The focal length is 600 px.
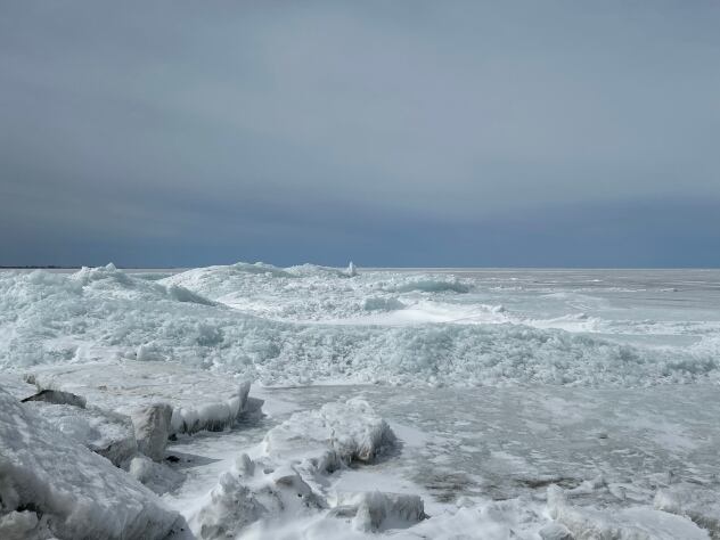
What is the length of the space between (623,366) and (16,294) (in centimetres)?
1022

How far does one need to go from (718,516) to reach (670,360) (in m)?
5.69

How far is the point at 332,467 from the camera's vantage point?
426cm

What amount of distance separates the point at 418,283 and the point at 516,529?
74.9 ft

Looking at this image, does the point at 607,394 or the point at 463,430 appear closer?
the point at 463,430

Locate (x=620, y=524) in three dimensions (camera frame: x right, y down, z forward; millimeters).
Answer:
(1338, 1309, 3043)

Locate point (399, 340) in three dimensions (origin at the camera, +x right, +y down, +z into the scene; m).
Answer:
(0.59, 1.06, 8.96)

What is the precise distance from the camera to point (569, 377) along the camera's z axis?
7859 mm

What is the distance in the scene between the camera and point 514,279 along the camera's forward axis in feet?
161

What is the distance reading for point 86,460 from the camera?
3018 millimetres

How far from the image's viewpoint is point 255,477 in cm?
364

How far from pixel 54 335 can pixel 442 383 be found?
5.95 m

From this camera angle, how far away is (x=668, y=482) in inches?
167

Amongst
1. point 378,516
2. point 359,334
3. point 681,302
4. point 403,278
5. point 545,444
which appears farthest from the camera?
point 403,278

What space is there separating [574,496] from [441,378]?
3909 mm

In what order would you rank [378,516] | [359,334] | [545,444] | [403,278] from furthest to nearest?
[403,278]
[359,334]
[545,444]
[378,516]

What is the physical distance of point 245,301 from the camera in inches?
861

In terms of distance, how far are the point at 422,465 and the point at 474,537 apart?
4.45 feet

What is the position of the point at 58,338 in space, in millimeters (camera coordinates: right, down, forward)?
(-4533, 1040, 9064)

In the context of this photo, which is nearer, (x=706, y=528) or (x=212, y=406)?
(x=706, y=528)

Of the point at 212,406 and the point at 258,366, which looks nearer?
the point at 212,406

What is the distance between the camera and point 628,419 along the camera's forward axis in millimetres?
6043

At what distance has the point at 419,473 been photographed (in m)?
4.36
